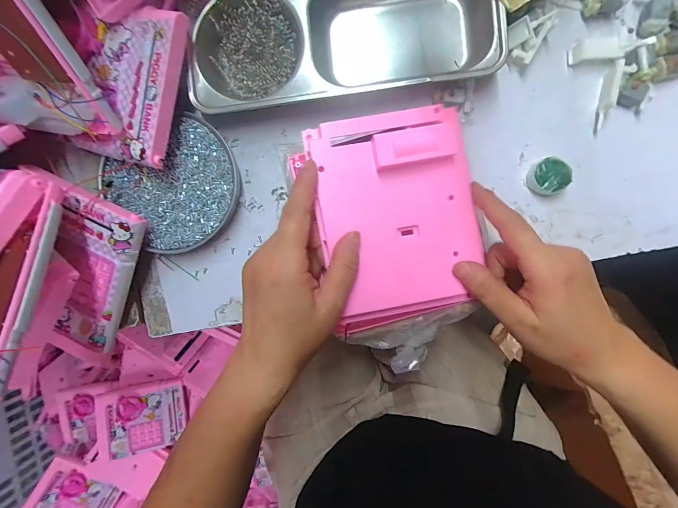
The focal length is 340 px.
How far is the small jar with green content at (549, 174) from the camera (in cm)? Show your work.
Edges: (525, 176), (572, 176)
Real size ≈ 4.4 cm
Apparent size = 572 - 525 = 47 px
Depth = focal length * real size / apparent size = 340 * 4.4 / 47 = 31.8 cm
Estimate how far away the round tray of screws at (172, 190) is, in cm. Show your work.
Edges: (105, 198), (220, 134)
Real size ≈ 13.1 cm
Apparent size = sqrt((220 - 105)^2 + (198 - 134)^2) = 132 px
Depth = focal length * real size / apparent size = 340 * 13.1 / 132 = 33.7 cm
